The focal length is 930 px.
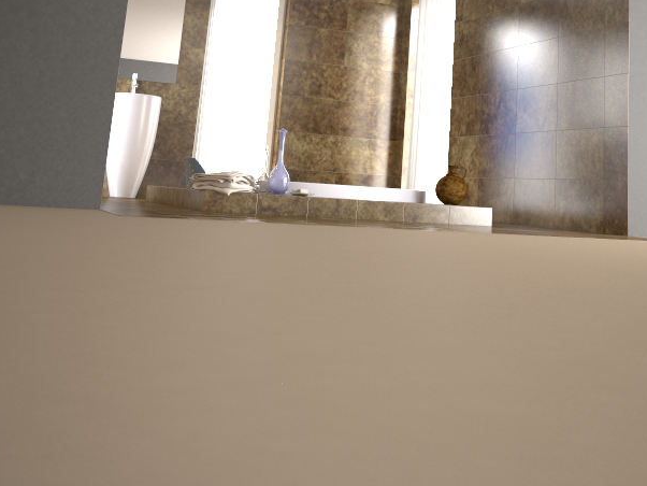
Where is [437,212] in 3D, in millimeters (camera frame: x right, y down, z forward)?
(763, -196, 6381)

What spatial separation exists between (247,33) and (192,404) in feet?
28.3

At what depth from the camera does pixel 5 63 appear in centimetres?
480

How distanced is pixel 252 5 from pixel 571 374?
8.51 meters

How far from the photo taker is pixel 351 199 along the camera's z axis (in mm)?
6167

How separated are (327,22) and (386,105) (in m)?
1.07

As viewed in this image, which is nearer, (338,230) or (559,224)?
(338,230)

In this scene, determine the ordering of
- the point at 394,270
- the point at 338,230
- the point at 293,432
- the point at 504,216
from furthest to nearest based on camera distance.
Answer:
the point at 504,216 > the point at 338,230 > the point at 394,270 > the point at 293,432

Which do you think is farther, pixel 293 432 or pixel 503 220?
pixel 503 220

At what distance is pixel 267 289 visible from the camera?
1.62 meters

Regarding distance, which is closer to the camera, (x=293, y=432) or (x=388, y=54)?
(x=293, y=432)

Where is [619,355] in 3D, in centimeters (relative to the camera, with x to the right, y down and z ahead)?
(34, 13, 112)

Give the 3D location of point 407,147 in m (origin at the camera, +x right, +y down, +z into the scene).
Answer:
(0.85, -0.93, 9.56)

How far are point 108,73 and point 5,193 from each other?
76 cm

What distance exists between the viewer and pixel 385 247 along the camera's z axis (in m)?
3.08

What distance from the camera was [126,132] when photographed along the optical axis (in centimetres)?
839

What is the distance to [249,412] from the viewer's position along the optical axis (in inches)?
29.8

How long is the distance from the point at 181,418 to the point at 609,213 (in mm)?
5990

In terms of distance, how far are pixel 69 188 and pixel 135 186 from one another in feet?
11.9

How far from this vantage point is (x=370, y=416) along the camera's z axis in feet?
2.50

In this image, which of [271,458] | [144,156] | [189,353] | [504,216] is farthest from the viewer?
[144,156]

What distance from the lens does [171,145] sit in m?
8.95

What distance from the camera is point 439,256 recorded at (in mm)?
2794
